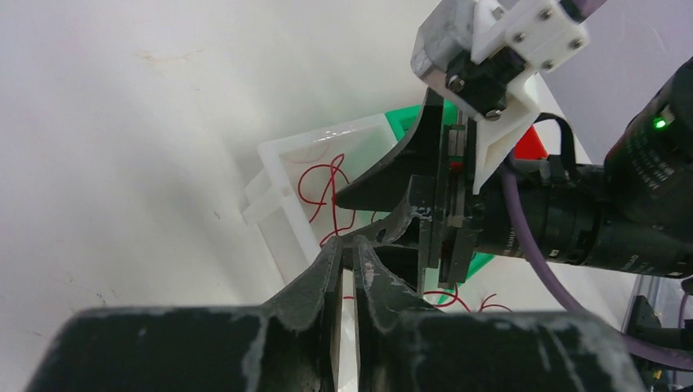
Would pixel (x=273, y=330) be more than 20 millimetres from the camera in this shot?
Yes
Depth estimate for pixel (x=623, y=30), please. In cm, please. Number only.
64.8
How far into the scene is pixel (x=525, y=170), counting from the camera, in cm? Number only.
18.3
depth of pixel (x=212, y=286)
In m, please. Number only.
0.261
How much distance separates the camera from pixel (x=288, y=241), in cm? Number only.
29.3
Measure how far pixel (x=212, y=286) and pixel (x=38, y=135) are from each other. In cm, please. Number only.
15.1
